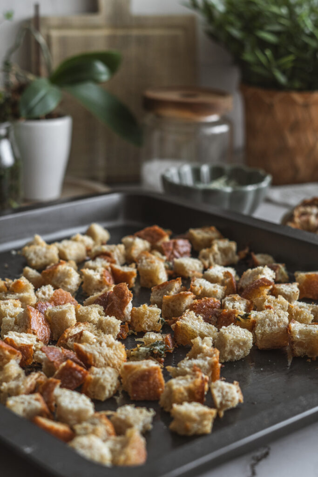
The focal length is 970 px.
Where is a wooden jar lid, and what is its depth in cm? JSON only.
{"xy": [187, 102], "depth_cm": 109.4}
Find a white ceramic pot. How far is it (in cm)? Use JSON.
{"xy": [43, 156], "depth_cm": 108.9}
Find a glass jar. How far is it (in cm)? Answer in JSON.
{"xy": [184, 130], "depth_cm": 113.5}
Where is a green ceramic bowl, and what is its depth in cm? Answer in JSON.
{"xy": [219, 185], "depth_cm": 101.7}
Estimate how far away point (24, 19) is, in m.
1.15
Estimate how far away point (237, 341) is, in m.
0.73
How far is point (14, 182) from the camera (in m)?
1.01
